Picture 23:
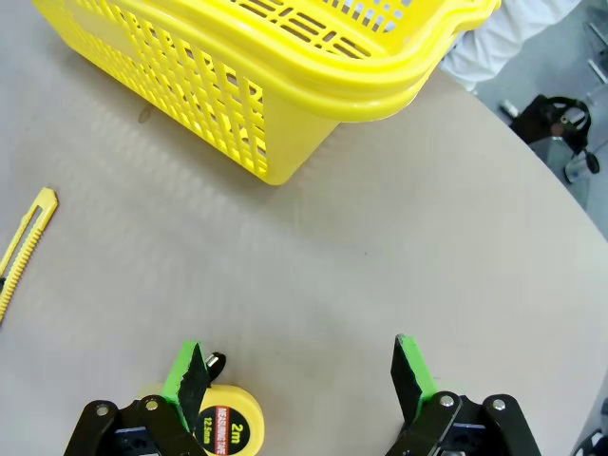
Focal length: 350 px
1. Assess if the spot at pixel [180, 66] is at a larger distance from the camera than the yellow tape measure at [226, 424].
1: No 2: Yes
1
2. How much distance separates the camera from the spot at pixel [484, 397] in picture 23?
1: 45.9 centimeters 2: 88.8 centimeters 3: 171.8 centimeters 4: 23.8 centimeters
4
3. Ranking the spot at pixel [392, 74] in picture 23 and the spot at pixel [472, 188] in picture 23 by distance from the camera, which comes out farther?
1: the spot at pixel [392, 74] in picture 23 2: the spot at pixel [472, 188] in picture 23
2
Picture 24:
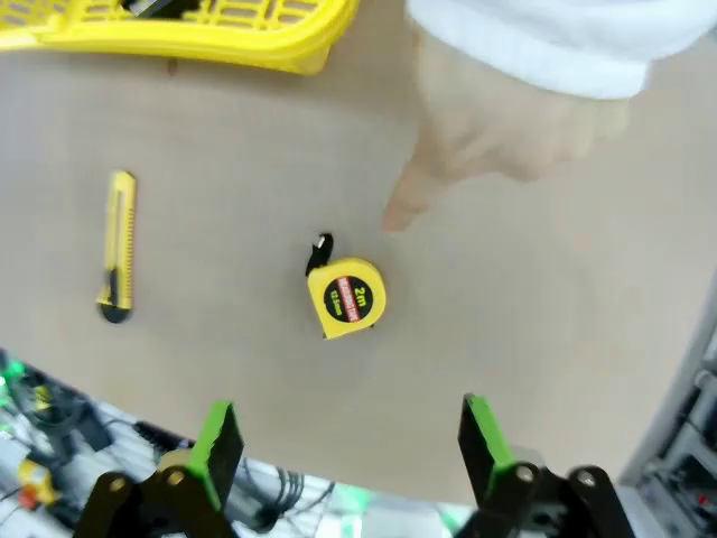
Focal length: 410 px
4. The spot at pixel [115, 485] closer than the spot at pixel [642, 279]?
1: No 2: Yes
2
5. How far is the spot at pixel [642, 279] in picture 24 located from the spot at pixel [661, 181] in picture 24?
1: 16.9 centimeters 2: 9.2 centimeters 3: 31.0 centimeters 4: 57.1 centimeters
2
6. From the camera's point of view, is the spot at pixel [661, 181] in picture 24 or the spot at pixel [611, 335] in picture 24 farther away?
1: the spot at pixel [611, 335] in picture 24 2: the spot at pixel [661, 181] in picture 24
1
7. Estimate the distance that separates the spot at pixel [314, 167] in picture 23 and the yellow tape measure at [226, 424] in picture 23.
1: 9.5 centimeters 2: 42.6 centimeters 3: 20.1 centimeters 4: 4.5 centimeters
3
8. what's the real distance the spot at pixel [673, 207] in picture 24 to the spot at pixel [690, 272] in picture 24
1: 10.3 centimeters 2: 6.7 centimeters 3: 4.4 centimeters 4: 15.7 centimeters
2
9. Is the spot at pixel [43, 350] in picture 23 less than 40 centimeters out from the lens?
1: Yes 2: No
1
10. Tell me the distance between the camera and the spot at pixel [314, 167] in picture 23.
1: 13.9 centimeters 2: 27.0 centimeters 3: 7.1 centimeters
2
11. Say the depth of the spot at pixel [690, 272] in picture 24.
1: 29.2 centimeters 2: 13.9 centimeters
1
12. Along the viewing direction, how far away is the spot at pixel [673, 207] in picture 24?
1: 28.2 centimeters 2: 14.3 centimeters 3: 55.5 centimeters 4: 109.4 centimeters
1
